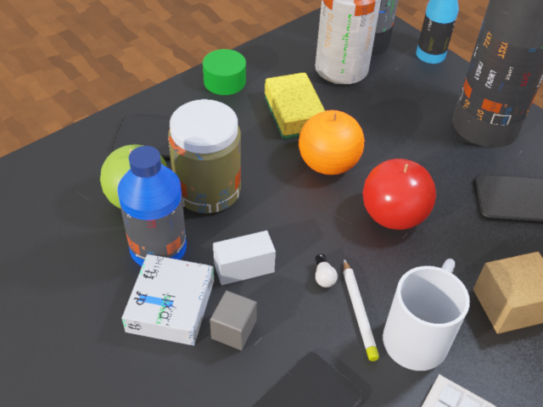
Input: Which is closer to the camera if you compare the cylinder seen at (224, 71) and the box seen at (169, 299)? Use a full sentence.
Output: Of the cylinder seen at (224, 71) and the box seen at (169, 299), nearest the camera position is the box.
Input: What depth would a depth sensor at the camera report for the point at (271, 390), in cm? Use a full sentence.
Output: In this image, the depth of the point at (271, 390) is roughly 64.3 cm.
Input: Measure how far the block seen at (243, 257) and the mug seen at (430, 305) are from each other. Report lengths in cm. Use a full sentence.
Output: Taking depth into account, the block seen at (243, 257) and the mug seen at (430, 305) are 19.6 cm apart.
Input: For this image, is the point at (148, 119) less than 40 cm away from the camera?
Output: No
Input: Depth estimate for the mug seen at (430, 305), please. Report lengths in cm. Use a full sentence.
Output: In camera coordinates, the mug seen at (430, 305) has a depth of 69.1 cm.
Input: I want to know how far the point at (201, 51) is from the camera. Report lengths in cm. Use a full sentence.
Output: In camera coordinates, the point at (201, 51) has a depth of 251.7 cm.
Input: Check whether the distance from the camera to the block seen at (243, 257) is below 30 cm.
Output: No
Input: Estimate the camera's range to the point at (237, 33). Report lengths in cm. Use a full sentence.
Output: From where the picture was taken, the point at (237, 33) is about 259.5 cm away.
